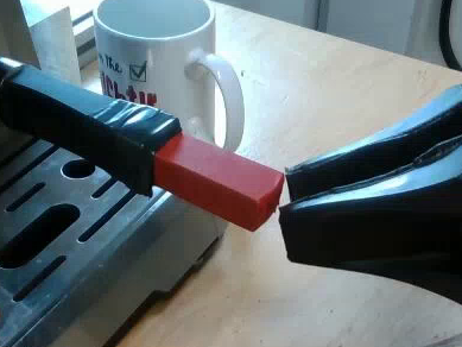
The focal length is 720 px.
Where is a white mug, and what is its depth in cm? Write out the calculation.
Pixel: (171, 61)
Edges: (101, 80), (229, 63)
Apparent size = sqrt((229 - 101)**2 + (80 - 63)**2) = 129 px
Physical size ~ 9.1 cm
Distance = focal length * physical size / apparent size = 720 * 9.1 / 129 = 50.8 cm
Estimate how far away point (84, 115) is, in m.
0.273
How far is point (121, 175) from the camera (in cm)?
27.4
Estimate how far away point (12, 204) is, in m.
0.391
